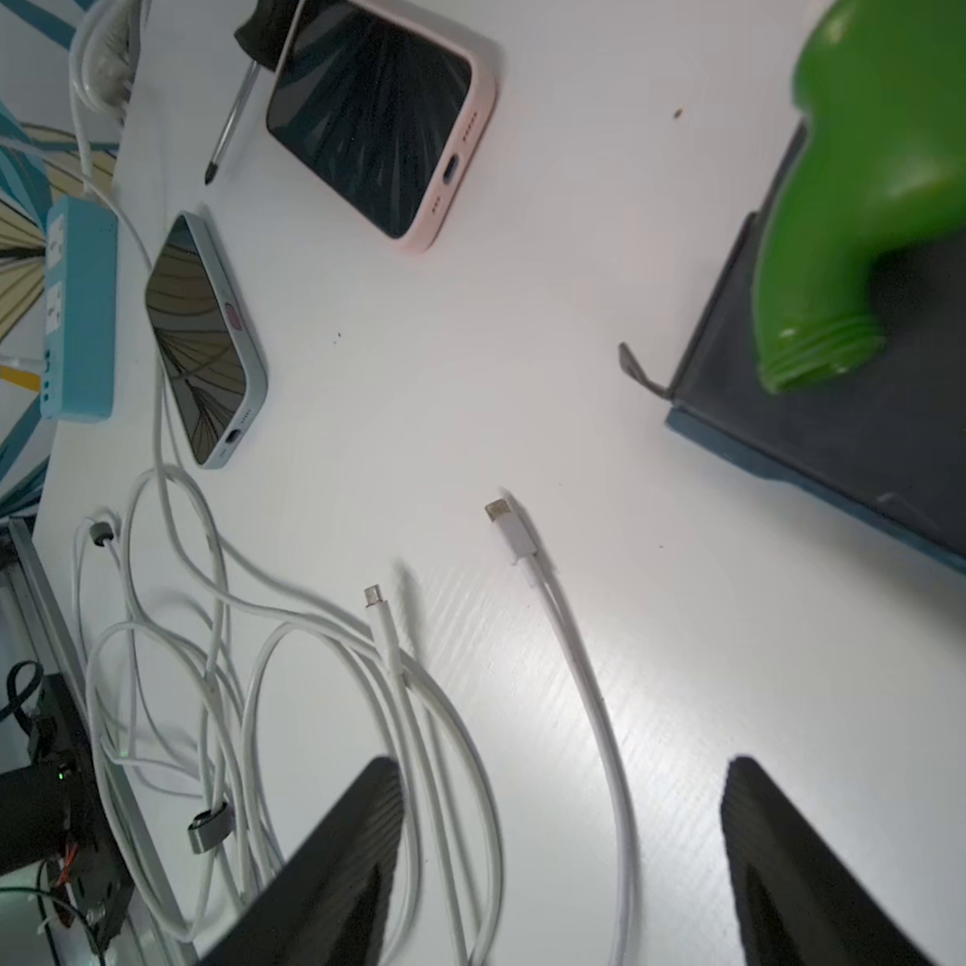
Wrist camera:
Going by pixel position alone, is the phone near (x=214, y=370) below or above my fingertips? Above
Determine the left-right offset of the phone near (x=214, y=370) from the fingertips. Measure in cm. Left 20.1cm
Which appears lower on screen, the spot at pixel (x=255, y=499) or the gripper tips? The gripper tips
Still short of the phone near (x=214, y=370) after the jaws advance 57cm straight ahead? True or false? False
